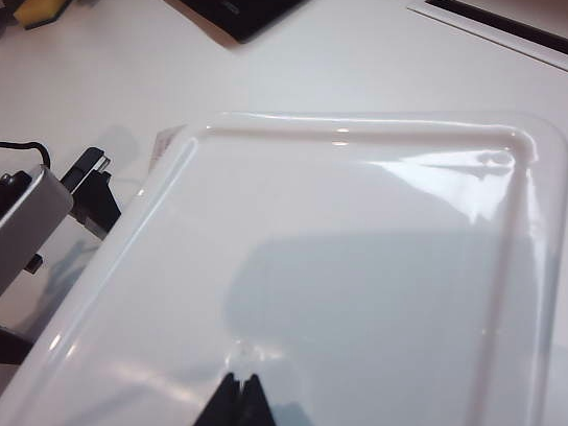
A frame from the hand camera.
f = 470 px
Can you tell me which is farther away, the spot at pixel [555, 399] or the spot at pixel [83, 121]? the spot at pixel [83, 121]
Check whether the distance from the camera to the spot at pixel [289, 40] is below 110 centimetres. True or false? true
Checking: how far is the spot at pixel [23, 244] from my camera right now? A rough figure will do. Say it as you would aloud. twenty-four centimetres
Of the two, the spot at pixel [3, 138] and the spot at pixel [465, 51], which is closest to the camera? the spot at pixel [465, 51]
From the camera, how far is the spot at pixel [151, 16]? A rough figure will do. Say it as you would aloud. sixty-seven centimetres
